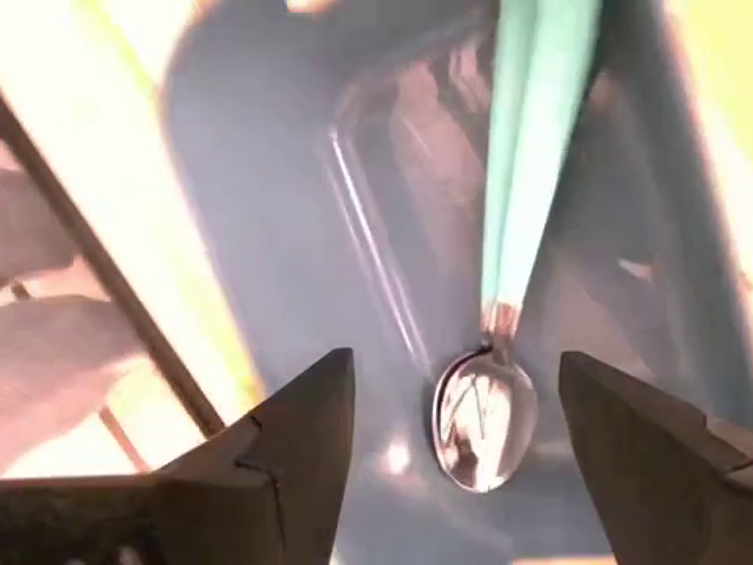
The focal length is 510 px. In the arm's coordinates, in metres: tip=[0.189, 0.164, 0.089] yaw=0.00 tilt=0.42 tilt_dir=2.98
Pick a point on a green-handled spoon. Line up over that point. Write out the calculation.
Green-handled spoon: at (515, 236)
Spot straight below the gripper: (555, 262)
Gap right in the picture: about -0.011 m
Gap up in the picture: about 0.014 m
Picture right, in the arm's axes = (cos(yaw), sin(yaw)) = (cos(0.00), sin(0.00)) = (1.000, 0.000)
Picture up, in the arm's axes = (-sin(yaw), cos(yaw)) = (0.000, 1.000)
Move = gap right * picture right + gap up * picture up = -0.011 * (1.000, 0.000) + 0.014 * (0.000, 1.000) = (-0.011, 0.014) m
Goal = tip + move = (0.189, 0.164) + (-0.011, 0.014) = (0.178, 0.178) m
Distance to move = sqrt((-0.011)^2 + 0.014^2) = 0.018 m
Lined up already (within 0.02 m)? 0.018 < 0.02, so yes
